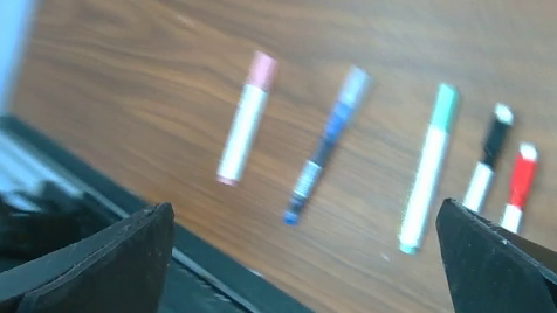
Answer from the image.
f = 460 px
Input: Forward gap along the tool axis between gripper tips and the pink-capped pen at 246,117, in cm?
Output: About 21.4 centimetres, forward only.
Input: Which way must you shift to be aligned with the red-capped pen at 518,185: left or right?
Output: Right, that's it.
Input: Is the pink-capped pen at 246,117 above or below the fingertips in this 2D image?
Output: The pink-capped pen at 246,117 appears above the fingertips in the 2D image.
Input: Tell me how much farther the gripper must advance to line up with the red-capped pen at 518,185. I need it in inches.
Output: Approximately 3.7 inches.
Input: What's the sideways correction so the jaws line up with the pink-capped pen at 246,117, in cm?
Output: It comes to 5.5 centimetres to the left.
